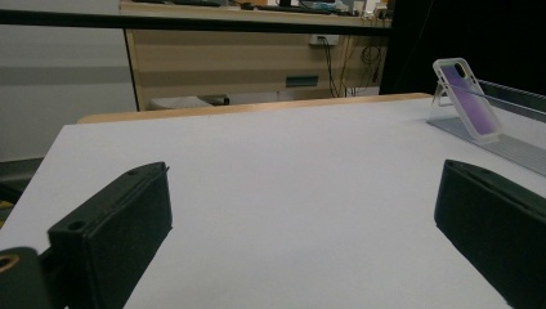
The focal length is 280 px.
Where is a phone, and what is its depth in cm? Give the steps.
Pixel: (457, 80)
Opposite edges: (445, 58), (490, 140)
Apparent size = sqrt((490 - 445)^2 + (140 - 58)^2) = 94 px
Actual size ≈ 15.7 cm
Depth = focal length * actual size / apparent size = 280 * 15.7 / 94 = 46.8 cm
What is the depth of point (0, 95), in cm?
111.2
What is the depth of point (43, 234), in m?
0.213
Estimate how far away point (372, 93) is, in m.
1.792
